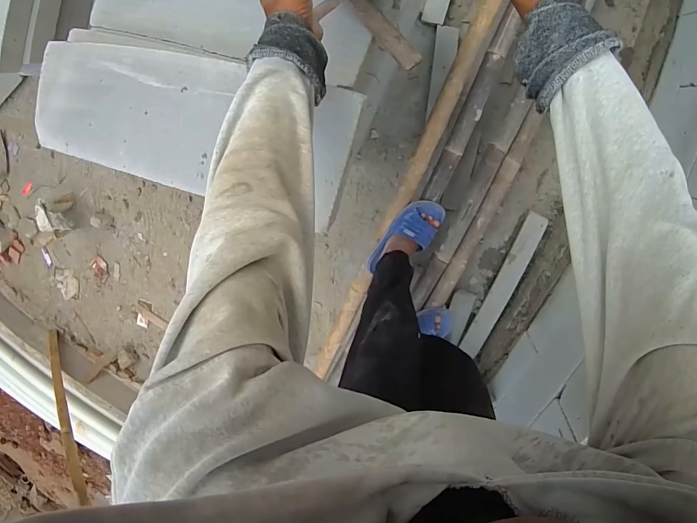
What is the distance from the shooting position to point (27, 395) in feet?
5.70

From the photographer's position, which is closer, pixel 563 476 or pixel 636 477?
pixel 636 477

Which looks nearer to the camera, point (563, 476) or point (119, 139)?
point (563, 476)

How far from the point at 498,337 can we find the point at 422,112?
84.5cm

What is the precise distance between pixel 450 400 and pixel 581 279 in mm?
476

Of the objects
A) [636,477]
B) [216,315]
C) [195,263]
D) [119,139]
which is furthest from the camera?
[119,139]

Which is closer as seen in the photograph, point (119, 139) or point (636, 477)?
point (636, 477)

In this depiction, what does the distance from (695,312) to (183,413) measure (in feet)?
1.03

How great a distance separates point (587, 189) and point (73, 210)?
2027mm

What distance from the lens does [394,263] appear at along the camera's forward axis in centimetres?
109.6

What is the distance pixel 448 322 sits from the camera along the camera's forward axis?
4.482 ft

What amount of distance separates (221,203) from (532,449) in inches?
12.27

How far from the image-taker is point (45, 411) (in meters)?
1.68

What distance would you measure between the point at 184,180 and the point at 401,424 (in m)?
0.47

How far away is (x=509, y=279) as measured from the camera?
4.555ft

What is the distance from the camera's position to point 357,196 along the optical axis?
1479mm

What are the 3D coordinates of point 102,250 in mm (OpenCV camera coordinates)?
(-1198, -55, 1762)

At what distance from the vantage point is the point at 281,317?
0.32m

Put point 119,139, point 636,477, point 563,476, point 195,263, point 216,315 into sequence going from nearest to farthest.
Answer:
point 636,477
point 563,476
point 216,315
point 195,263
point 119,139

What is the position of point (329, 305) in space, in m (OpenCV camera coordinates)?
(-0.077, 0.174, 1.650)

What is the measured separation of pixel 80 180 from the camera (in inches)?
65.80

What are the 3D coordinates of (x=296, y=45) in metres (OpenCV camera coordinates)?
(-0.052, -0.218, 0.375)

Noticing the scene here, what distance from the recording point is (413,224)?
120.3 centimetres
